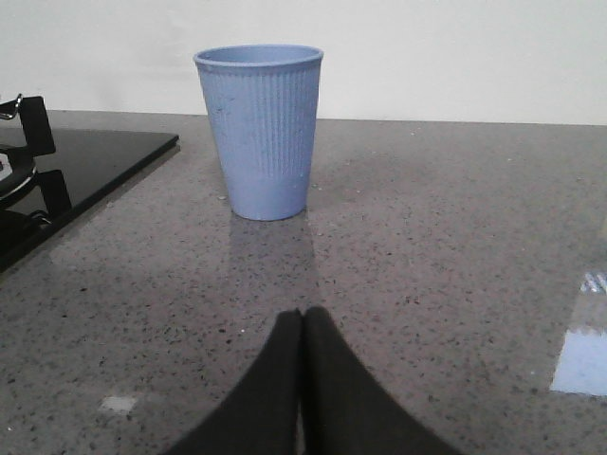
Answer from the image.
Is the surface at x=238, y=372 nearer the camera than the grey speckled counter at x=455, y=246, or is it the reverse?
the surface at x=238, y=372

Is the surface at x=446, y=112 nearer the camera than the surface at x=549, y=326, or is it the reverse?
the surface at x=549, y=326

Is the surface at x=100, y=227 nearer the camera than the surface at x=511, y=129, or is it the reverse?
the surface at x=100, y=227

